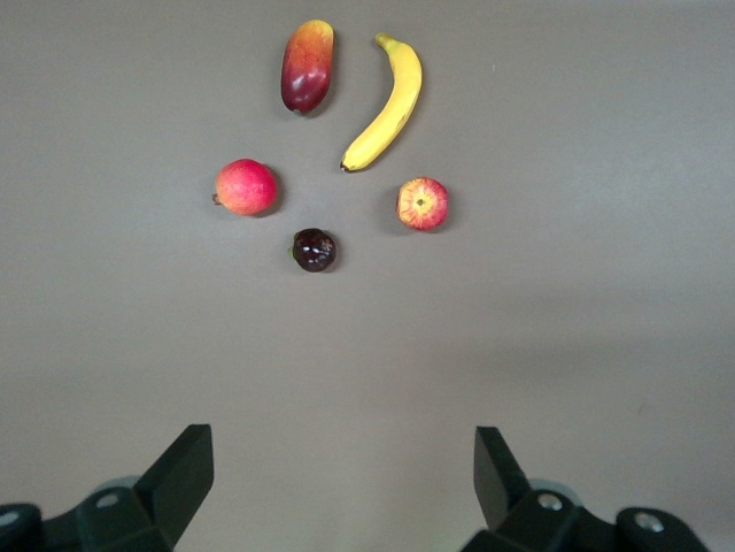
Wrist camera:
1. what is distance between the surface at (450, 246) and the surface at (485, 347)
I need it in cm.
About 15.5 centimeters.
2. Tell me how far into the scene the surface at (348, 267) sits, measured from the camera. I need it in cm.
About 64.8 centimeters.
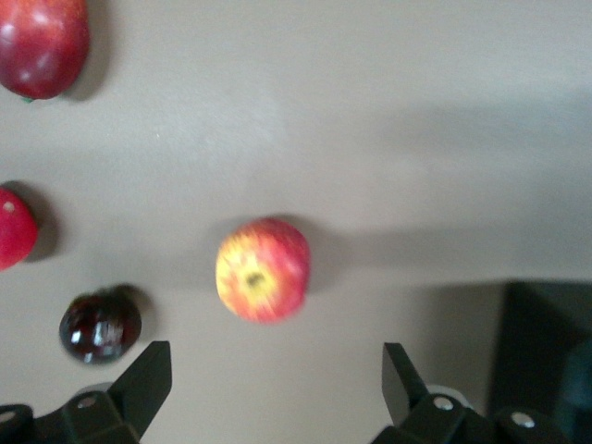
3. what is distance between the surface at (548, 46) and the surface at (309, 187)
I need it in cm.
About 19.0 centimeters.
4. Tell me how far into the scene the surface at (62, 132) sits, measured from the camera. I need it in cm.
About 29.7 centimeters.
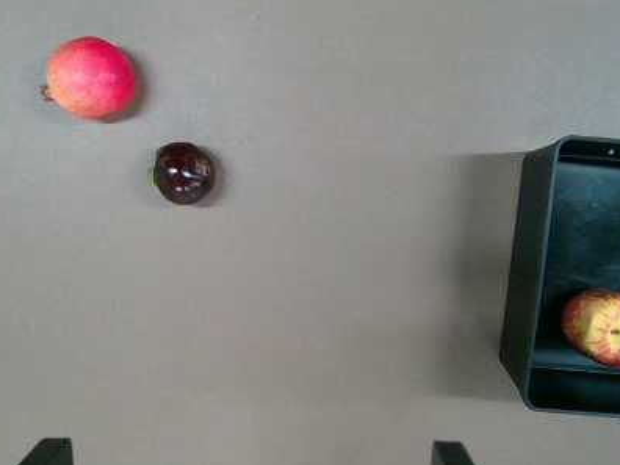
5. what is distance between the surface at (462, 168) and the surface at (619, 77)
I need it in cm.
About 17.7 centimeters.
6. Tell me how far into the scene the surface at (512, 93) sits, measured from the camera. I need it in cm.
About 61.3 centimeters.
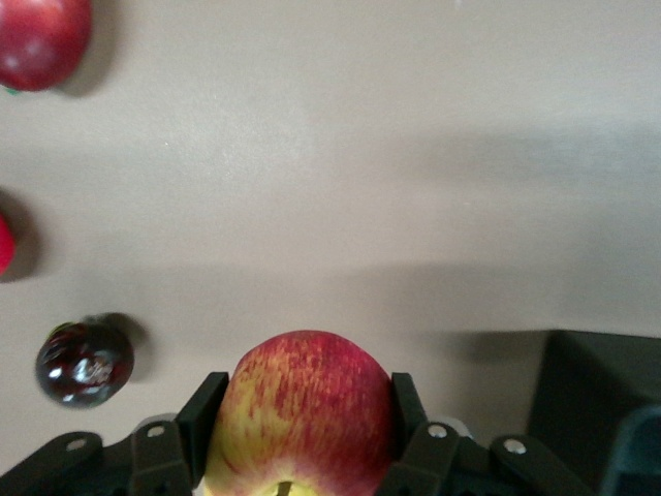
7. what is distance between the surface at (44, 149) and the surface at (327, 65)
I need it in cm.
About 21.1 centimeters.
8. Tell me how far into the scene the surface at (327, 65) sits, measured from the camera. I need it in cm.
About 25.7 centimeters.
